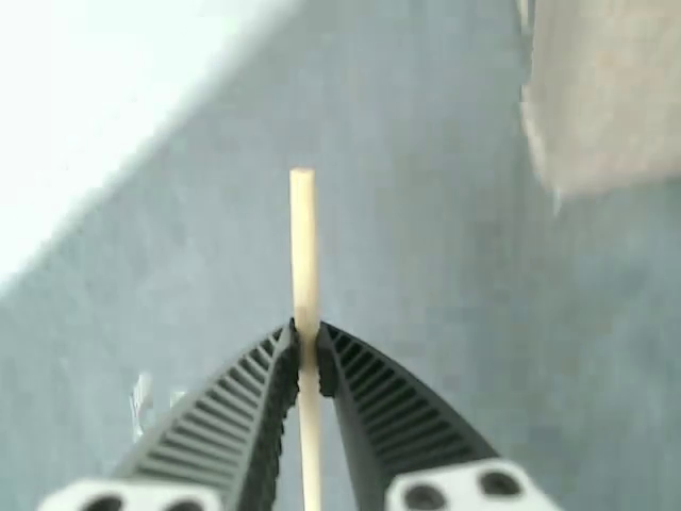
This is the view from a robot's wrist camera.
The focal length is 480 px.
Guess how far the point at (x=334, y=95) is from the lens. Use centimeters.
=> ~37 centimeters.
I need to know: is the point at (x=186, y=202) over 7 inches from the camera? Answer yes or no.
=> Yes.
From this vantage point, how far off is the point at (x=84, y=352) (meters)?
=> ~0.39 meters.
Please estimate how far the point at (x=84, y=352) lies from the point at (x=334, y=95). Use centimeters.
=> ~29 centimeters.
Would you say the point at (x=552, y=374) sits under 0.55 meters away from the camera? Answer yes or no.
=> Yes.
